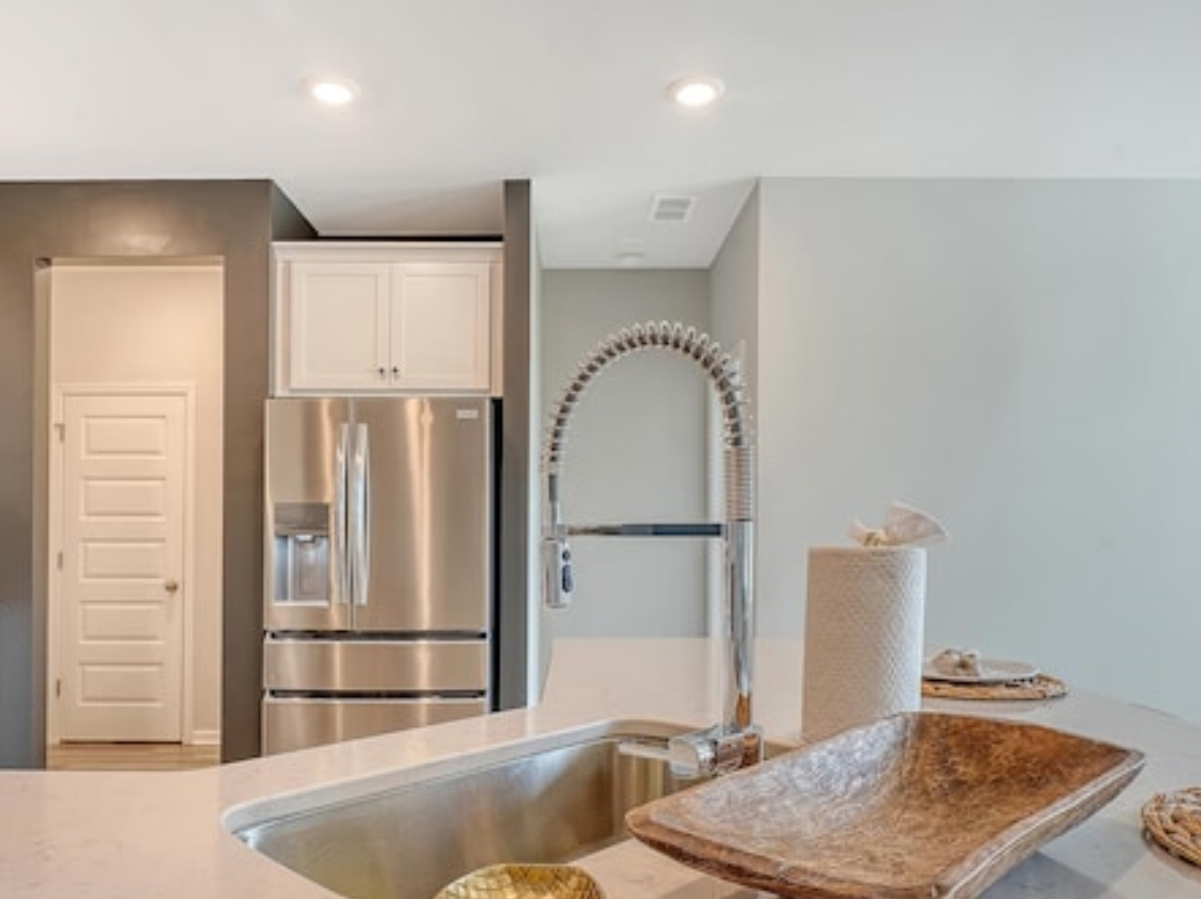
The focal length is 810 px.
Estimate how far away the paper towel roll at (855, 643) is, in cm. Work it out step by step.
Edge pixels: (856, 545), (849, 730)
Physical size ≈ 22.3 cm
Size in the image = √((856 − 849)² + (730 − 545)²) = 185 px
Distance = focal length × physical size ÷ size in the image = 810 × 22.3 ÷ 185 = 97.6 cm
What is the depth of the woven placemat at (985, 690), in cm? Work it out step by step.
Edge pixels: (921, 691), (1066, 687)
Physical size ≈ 26.6 cm
Size in the image = √((1066 − 921)² + (691 − 687)²) = 145 px
Distance = focal length × physical size ÷ size in the image = 810 × 26.6 ÷ 145 = 148.6 cm
